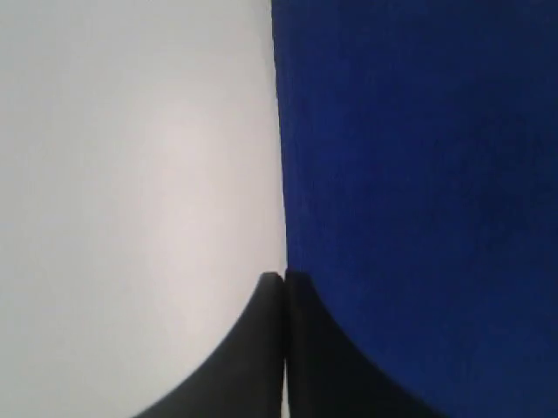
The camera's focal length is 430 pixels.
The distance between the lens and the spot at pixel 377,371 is 7.2 cm.
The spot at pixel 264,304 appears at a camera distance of 9.6 cm.
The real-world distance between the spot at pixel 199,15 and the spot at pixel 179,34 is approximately 1.4 cm.
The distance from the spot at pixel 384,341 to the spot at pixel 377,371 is 14.9 cm.
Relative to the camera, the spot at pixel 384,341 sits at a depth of 21.1 cm.
